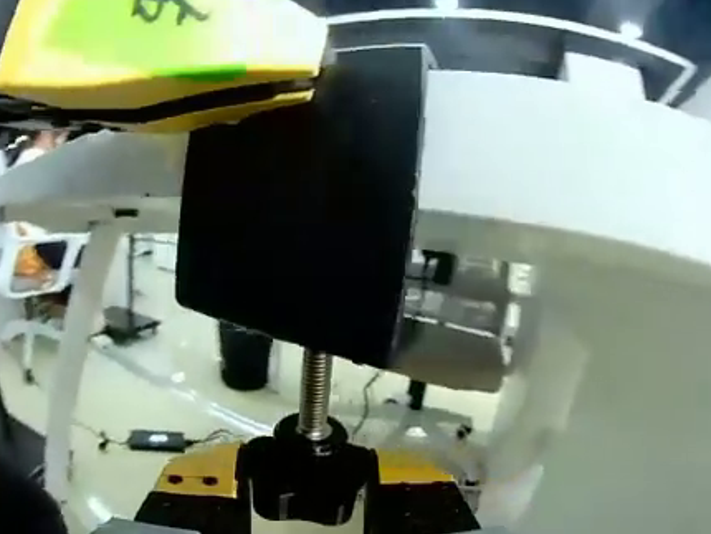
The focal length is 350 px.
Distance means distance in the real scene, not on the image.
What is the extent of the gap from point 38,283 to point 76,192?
4.591 ft

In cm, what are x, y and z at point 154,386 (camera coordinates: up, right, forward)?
(-49.8, -82.4, 121.5)

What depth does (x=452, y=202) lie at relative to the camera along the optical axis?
0.169ft

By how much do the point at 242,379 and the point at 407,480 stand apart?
145.2 cm

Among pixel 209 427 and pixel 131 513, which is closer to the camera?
pixel 131 513

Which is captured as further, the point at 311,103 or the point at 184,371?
the point at 184,371

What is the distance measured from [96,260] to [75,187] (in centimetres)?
54.7

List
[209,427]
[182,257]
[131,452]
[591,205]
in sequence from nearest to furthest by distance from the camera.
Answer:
[591,205] → [182,257] → [131,452] → [209,427]

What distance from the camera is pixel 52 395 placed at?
18.64 inches

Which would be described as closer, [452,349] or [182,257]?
[182,257]

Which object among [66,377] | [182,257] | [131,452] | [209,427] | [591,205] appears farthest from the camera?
[209,427]

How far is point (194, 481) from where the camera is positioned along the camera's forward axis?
70 mm

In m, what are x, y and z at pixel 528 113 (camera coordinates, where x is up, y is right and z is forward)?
(0.024, 0.027, 0.046)

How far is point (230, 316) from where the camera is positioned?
0.209ft

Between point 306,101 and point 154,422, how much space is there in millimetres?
1274

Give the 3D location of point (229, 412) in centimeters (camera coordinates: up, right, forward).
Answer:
(-54.6, -46.2, 116.0)

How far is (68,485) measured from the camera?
21.23 inches

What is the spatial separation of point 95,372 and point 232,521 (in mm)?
1625

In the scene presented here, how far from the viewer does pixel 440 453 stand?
1.037 metres

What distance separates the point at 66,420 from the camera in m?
0.491

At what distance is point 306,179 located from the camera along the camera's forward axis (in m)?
0.056

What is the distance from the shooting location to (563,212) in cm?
4.5
